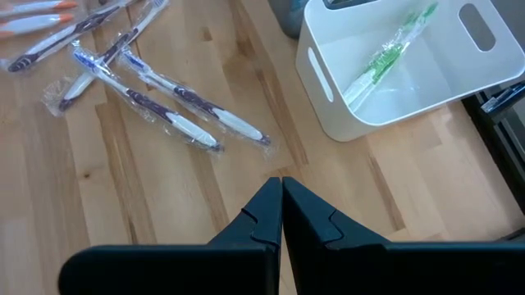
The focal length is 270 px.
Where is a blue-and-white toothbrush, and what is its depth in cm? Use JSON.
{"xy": [199, 138], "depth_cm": 28.5}
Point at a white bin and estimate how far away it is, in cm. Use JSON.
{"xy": [445, 70], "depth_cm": 32.9}
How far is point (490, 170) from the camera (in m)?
0.313
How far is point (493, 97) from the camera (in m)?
0.313
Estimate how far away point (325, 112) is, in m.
0.277
